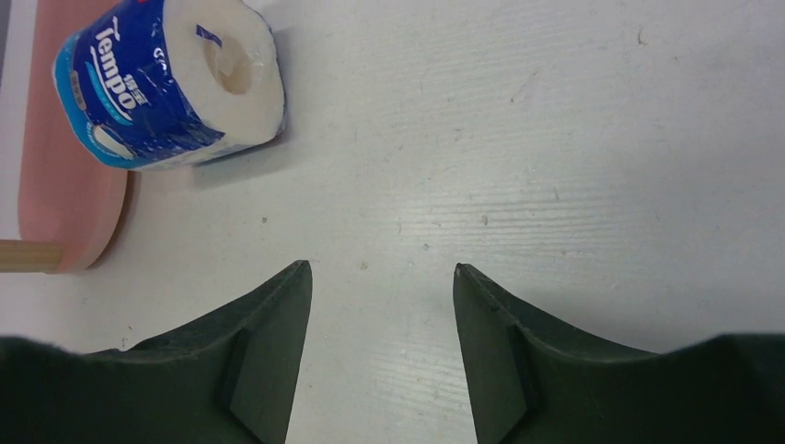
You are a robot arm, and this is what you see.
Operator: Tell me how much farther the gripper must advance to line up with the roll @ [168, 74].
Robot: 12.2 centimeters
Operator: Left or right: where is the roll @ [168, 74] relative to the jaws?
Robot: left
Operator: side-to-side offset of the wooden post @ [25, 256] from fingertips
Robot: 31.8 centimeters left
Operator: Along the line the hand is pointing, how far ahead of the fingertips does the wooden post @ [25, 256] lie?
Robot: 12.0 centimeters
